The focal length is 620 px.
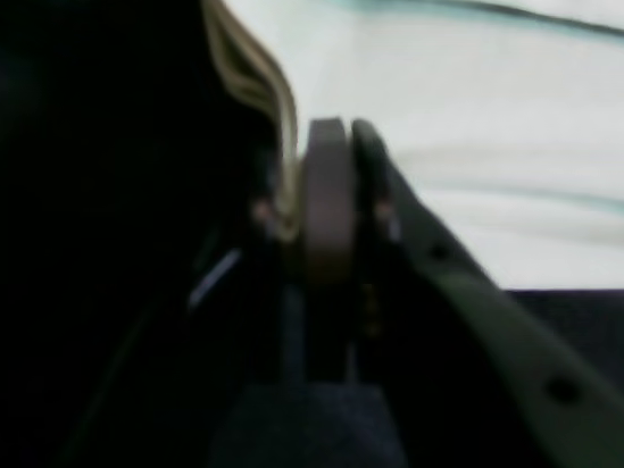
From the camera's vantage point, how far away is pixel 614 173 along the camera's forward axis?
0.148m

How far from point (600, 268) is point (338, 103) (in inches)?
3.15

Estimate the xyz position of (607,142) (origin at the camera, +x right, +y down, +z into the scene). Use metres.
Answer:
(0.071, -0.022, 0.147)

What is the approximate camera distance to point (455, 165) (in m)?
0.140

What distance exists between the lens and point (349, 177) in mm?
104

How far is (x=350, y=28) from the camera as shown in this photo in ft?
0.437

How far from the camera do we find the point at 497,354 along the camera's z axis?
0.069 meters

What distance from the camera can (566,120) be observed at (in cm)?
14.4

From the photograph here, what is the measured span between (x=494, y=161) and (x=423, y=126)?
0.019 metres

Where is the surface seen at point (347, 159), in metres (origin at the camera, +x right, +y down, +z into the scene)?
(0.006, -0.013, 0.107)

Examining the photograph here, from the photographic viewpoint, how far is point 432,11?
135mm

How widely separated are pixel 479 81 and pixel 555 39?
0.070 feet

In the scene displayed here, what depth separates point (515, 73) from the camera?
141 mm

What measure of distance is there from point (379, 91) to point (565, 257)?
0.064m

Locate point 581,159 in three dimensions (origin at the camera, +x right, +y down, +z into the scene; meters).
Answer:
(0.064, -0.018, 0.146)

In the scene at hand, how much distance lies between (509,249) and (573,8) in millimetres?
58

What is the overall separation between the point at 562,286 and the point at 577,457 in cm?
10.6

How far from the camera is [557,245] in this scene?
15.3cm
